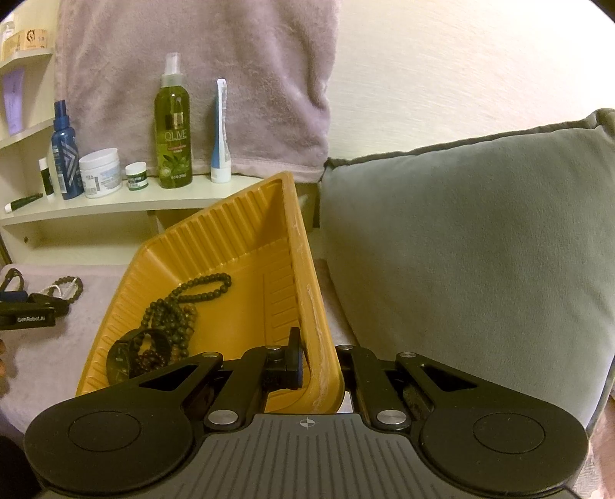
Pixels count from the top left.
Q: Need the closer of the spot at [421, 394] and the grey cushion at pixel [481, 250] to the camera.
A: the spot at [421, 394]
Q: From this vantage point, how far off is the tilted yellow tray at pixel [311, 276]? (Unit: mm)
A: 148 millimeters
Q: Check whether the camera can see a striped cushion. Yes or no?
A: no
